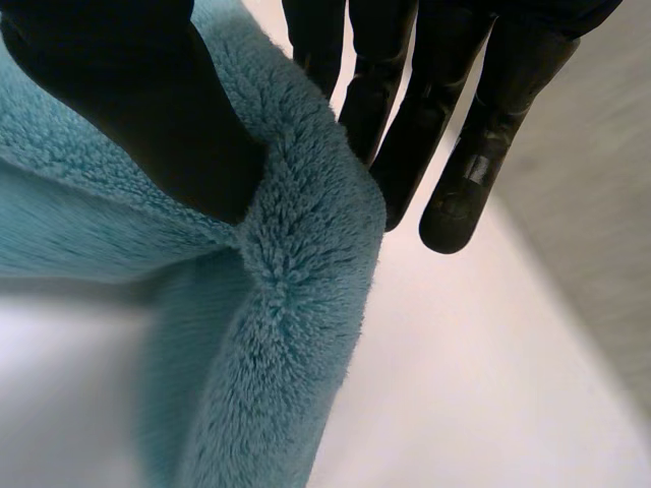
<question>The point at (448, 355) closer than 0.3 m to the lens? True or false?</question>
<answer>false</answer>
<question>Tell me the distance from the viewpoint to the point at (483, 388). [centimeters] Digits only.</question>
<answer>43.6</answer>
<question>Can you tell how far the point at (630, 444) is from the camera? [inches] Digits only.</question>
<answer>20.7</answer>
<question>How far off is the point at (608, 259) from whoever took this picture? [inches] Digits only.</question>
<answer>21.0</answer>
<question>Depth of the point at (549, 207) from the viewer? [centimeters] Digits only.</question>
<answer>56.9</answer>
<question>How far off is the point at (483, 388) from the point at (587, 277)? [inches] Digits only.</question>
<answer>10.0</answer>
